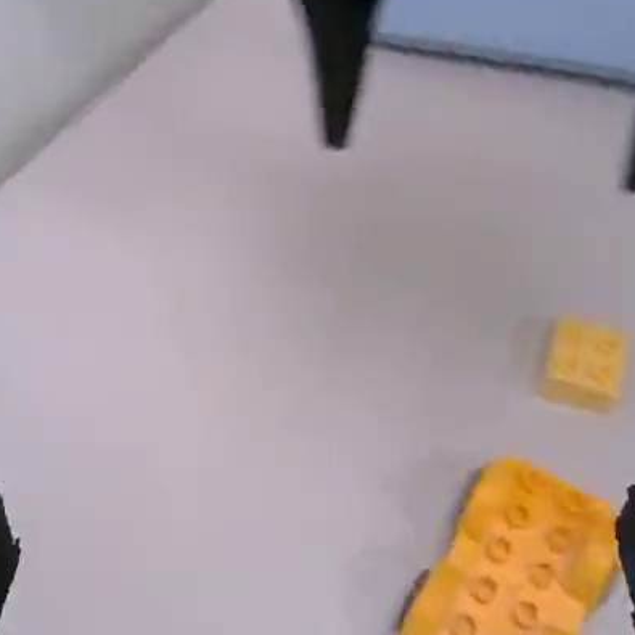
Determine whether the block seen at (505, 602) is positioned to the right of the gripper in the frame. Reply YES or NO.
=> YES
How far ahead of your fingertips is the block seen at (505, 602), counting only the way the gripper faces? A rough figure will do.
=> It's 3 in.
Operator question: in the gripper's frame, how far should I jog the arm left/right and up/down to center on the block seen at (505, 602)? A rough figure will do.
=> It's 3 in right and 5 in down in the gripper's frame.
